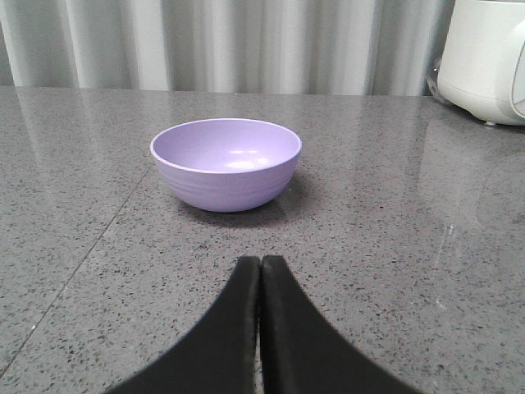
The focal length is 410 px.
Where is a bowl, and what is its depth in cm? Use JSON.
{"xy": [225, 162], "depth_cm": 42.3}
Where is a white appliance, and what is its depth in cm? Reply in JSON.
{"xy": [484, 57], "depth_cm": 55.6}
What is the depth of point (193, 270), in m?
0.295
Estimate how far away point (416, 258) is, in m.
0.311
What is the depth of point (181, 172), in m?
0.315
